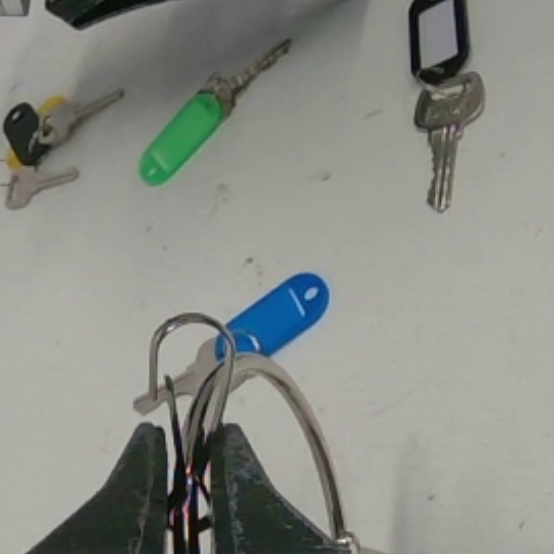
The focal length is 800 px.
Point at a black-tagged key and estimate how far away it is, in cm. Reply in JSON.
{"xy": [436, 19], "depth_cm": 29.7}
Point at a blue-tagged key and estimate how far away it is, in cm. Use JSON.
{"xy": [295, 305], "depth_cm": 28.7}
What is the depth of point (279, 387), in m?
0.274
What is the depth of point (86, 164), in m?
0.405
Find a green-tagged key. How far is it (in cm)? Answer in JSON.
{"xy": [201, 117], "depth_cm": 35.6}
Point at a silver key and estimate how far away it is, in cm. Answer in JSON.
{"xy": [450, 107], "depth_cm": 28.1}
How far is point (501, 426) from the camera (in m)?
0.230
